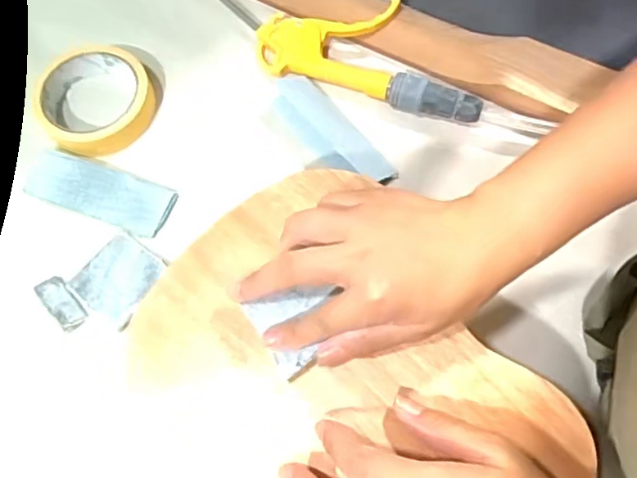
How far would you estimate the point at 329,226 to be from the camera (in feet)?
1.03

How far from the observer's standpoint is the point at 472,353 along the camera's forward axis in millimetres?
343

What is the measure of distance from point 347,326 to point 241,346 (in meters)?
0.07

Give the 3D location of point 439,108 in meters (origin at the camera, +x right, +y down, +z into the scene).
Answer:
(0.097, -0.105, 0.474)

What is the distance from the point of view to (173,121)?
495 mm

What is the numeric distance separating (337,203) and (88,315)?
213mm

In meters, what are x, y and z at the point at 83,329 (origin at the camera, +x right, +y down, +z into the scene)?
(-0.169, 0.065, 0.421)

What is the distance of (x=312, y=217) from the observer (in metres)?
0.32

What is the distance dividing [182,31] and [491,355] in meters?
0.39

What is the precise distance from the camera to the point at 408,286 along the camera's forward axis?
292 mm

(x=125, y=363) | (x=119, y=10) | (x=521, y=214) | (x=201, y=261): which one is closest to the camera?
(x=521, y=214)

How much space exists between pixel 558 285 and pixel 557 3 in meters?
0.22

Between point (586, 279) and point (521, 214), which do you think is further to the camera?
point (586, 279)

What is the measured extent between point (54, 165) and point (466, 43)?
0.35m

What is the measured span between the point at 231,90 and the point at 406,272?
0.914 feet

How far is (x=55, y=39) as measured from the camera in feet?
1.71

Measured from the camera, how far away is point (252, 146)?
1.583ft

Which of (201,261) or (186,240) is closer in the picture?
(201,261)

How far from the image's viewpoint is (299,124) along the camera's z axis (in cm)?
48.0

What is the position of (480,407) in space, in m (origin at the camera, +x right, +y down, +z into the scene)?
(0.091, 0.095, 0.332)

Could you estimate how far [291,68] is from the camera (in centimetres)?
49.5

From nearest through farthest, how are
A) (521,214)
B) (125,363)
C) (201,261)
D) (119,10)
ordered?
(521,214)
(201,261)
(125,363)
(119,10)

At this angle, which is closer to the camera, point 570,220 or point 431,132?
point 570,220
